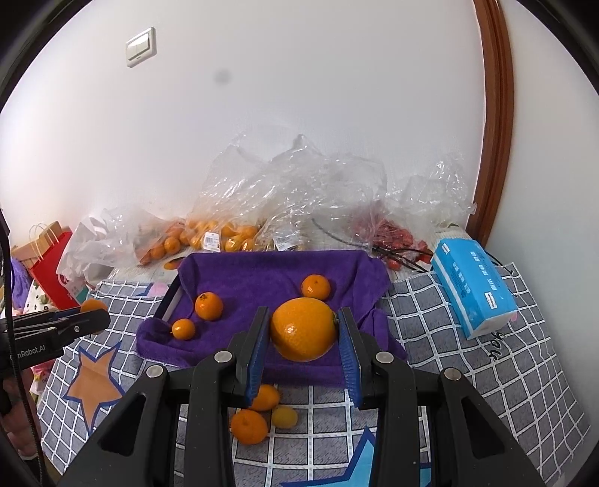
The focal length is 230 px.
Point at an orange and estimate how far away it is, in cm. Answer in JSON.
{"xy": [302, 325], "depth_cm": 10.2}
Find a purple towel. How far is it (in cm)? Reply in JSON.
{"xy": [248, 281], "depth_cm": 38.7}
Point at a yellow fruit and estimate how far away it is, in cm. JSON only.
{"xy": [283, 416], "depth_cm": 20.1}
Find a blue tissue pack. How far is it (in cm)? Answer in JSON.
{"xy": [483, 303], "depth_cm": 22.7}
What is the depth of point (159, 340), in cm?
27.7
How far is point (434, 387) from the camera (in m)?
0.06
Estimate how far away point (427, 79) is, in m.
0.32
